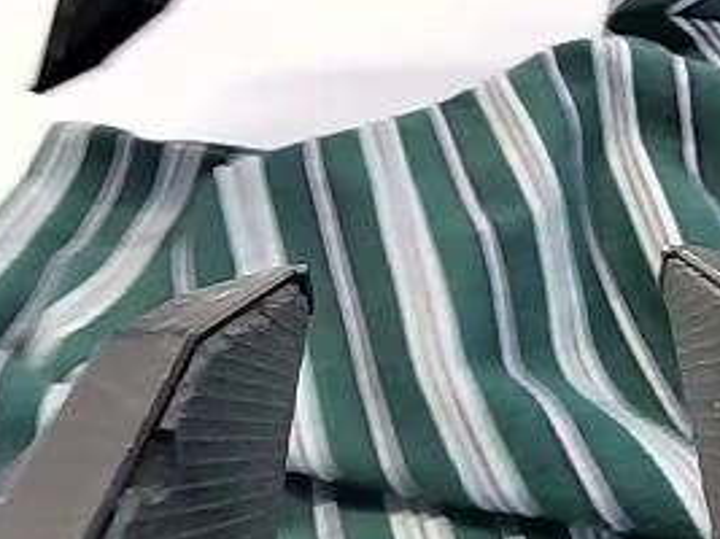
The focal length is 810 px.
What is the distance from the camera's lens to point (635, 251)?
221mm

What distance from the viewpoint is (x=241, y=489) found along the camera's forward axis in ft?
0.261

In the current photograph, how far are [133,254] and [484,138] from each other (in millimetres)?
116

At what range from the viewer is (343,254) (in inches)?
9.43

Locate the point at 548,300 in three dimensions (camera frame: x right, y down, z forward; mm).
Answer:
(52, 9, 222)

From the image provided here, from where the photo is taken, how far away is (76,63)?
24.9cm

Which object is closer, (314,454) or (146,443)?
(146,443)

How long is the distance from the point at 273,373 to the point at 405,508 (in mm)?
121

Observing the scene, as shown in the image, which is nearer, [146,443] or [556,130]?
[146,443]

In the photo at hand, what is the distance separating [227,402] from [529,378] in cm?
14.4

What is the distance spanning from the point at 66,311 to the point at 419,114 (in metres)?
0.125

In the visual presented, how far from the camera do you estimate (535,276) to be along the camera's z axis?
22.5 centimetres

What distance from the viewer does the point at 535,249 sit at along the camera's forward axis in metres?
0.229

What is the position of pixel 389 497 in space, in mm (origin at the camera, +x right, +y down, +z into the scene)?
(8, 56, 202)

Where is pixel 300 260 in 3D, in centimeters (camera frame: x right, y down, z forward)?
(-1.7, -0.3, 24.2)

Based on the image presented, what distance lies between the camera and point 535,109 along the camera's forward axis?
0.252 metres

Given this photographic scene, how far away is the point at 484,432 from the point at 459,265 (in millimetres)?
51

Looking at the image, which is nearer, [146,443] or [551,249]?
[146,443]

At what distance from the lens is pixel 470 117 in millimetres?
257

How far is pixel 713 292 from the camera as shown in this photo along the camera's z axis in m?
0.081

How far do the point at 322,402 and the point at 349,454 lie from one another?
0.017 meters
